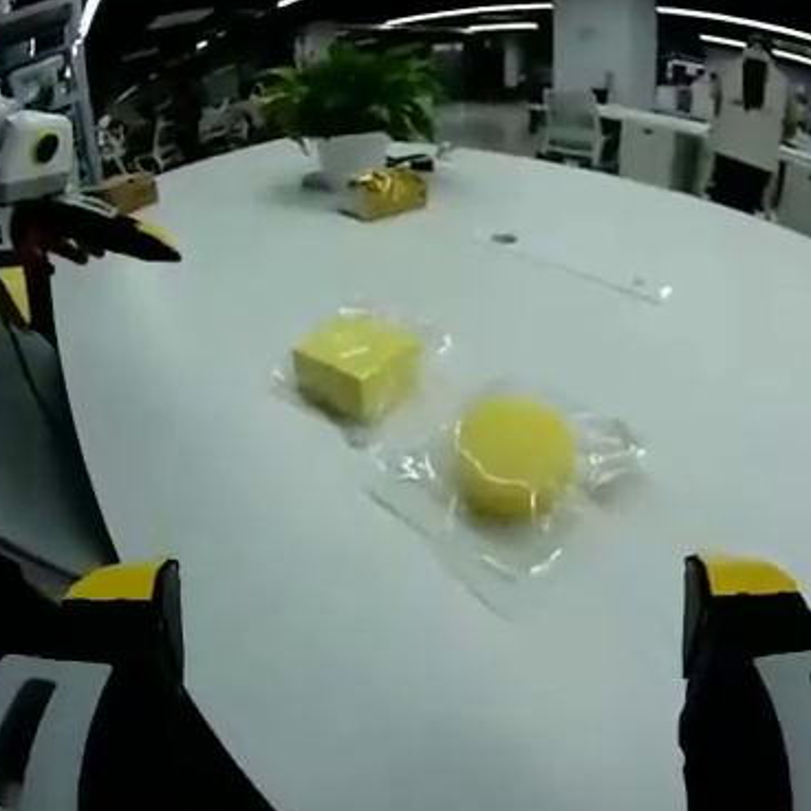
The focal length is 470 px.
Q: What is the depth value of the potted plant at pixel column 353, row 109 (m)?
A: The camera is 0.82 m from the potted plant at pixel column 353, row 109.
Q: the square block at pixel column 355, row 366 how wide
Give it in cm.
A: That'd be about 10 cm.
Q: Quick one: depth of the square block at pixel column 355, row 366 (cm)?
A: About 35 cm.
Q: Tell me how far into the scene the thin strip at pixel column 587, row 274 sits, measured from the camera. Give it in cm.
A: About 57 cm from the camera.
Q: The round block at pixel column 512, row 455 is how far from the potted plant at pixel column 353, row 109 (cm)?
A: About 81 cm.
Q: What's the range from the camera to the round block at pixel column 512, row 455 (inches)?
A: That's 11 in.
